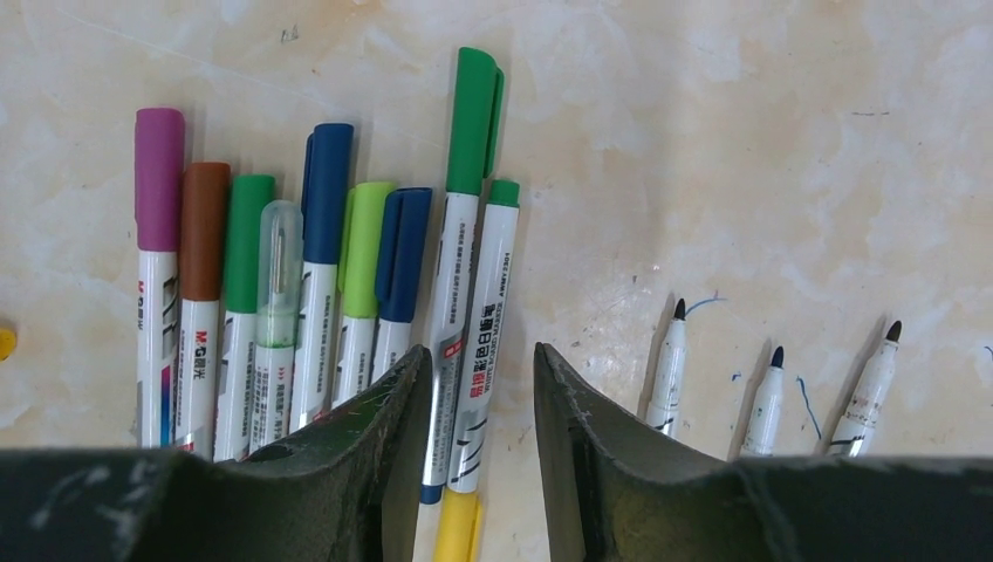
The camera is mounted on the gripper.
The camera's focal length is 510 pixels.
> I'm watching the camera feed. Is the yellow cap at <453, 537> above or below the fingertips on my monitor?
below
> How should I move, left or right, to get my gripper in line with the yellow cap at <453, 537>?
left
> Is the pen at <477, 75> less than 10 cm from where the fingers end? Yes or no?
yes
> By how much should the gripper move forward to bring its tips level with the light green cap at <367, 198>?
~4 cm
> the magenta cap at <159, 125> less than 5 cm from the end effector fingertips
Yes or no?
no
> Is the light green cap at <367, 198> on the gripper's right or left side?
left
